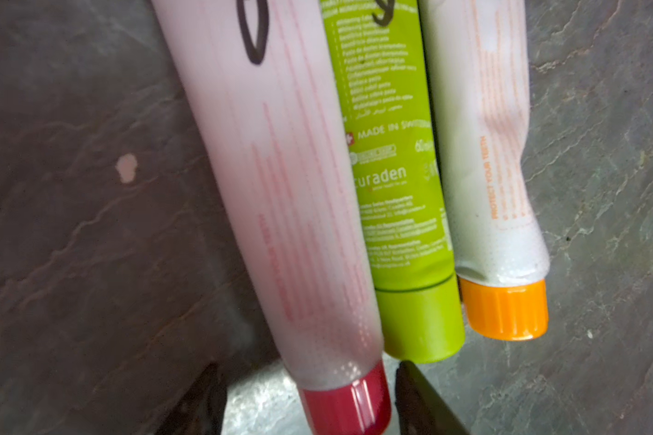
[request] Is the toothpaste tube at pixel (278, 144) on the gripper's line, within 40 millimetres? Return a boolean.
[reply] False
